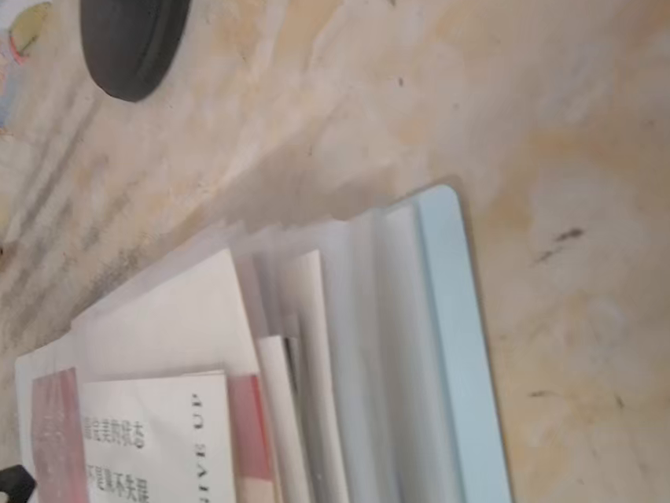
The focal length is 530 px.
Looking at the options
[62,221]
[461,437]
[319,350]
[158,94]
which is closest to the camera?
[461,437]

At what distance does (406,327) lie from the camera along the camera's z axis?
16.5 centimetres

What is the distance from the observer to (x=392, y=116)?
17.6cm

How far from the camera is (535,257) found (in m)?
0.140

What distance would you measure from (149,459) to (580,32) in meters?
0.199

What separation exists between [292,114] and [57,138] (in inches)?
10.94

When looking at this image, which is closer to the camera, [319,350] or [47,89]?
[319,350]

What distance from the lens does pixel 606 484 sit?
12.4 cm

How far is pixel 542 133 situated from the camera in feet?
0.461

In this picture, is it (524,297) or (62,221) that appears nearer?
(524,297)

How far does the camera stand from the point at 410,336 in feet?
0.537

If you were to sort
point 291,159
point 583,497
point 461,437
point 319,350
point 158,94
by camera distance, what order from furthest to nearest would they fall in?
point 158,94, point 291,159, point 319,350, point 461,437, point 583,497

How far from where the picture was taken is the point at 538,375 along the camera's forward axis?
0.136 meters

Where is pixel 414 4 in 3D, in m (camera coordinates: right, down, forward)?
(0.024, -0.071, 0.173)

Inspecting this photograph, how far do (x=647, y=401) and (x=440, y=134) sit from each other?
8.7 centimetres

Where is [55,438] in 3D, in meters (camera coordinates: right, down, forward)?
(-0.216, 0.135, 0.391)

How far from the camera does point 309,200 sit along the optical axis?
20.3 cm

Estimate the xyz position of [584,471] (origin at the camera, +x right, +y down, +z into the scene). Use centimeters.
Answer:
(6.1, 5.0, 12.7)

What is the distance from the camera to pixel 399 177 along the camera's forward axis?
0.566 feet

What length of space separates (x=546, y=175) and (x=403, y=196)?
46 millimetres

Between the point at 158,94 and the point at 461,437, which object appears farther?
the point at 158,94

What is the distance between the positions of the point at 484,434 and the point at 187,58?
0.219 metres

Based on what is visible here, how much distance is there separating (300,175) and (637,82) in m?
0.116
